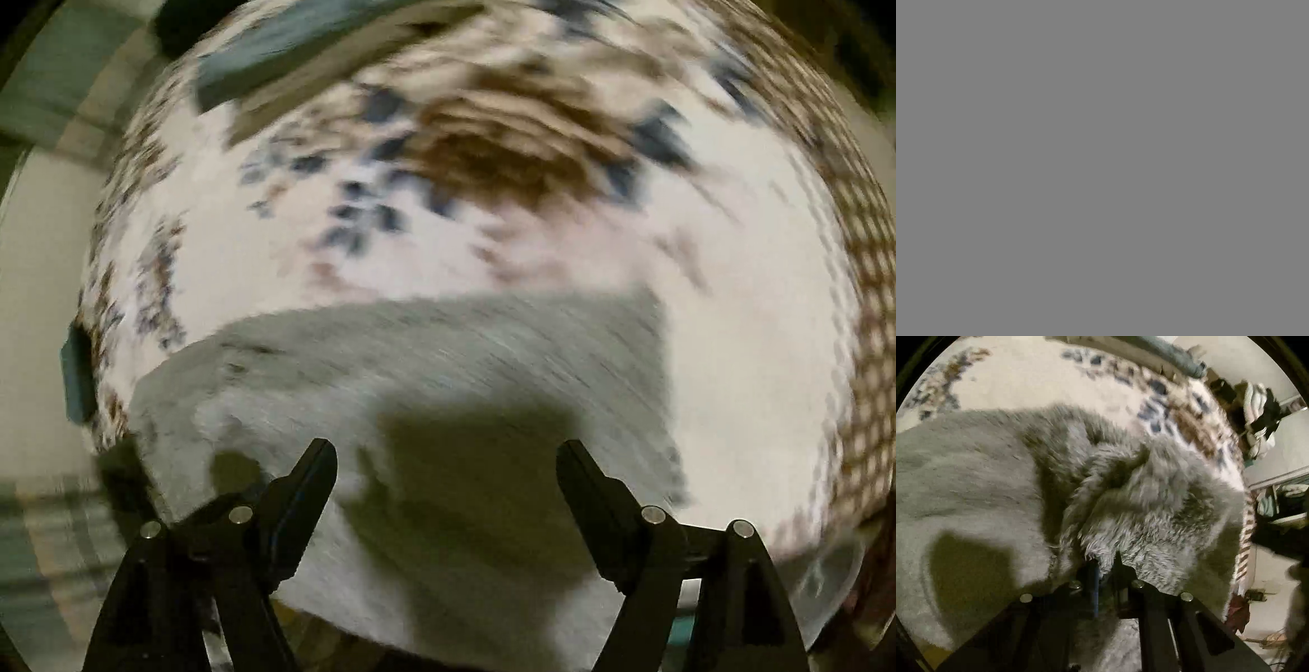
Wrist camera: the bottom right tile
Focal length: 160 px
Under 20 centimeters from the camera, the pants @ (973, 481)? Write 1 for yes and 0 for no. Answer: 1
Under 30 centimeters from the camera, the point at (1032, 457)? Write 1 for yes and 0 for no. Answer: 1
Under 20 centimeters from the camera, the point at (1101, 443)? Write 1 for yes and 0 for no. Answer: 1
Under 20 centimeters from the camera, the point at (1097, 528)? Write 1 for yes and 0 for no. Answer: 1
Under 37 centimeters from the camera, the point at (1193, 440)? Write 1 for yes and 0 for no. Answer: 1
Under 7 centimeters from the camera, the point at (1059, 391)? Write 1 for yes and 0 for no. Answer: 0
